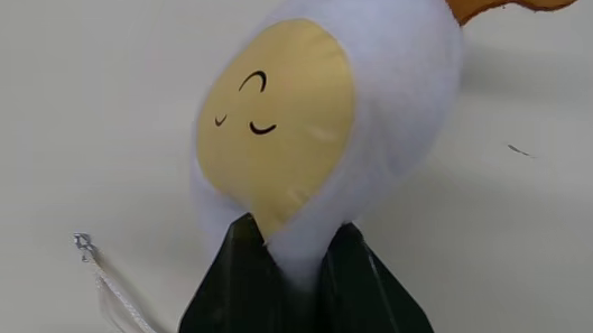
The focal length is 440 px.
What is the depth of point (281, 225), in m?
0.073
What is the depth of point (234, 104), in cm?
8.8
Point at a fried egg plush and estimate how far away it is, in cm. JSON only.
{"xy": [326, 125], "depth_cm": 7.1}
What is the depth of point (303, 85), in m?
0.075
